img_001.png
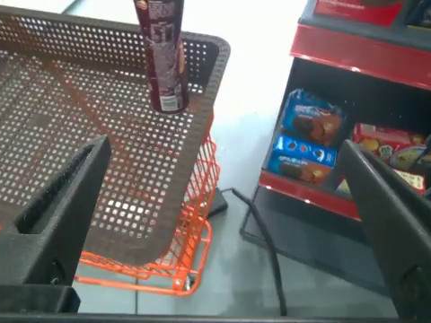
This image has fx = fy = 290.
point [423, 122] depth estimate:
27.3in
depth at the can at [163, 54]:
14.6in
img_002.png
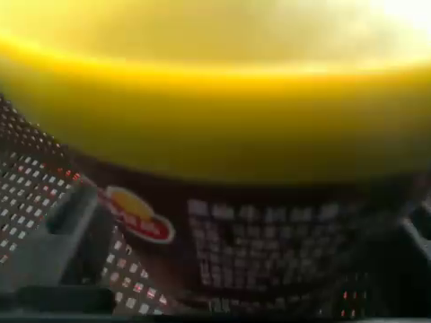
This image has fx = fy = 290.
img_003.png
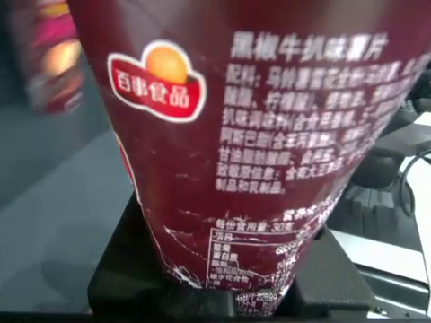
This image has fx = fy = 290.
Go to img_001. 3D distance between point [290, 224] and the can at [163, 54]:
36.0in
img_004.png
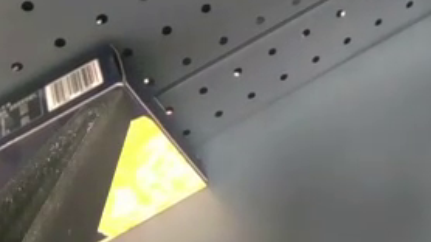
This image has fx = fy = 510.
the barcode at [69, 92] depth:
10.6in
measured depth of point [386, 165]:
11.5in
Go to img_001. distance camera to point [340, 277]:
42.1in
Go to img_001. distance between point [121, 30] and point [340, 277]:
41.3in
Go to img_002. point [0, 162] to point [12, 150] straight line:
0.7in
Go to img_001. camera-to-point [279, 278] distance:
42.0in
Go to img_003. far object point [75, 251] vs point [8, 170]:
Point [8, 170]
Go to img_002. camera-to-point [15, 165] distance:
12.0in
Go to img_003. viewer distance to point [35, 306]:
9.2in
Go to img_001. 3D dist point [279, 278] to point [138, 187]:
32.6in
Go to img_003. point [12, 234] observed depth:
10.7in
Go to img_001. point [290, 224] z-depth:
44.5in
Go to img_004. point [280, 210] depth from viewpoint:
11.9in
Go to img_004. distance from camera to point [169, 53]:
12.1in
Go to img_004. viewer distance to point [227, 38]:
12.3in
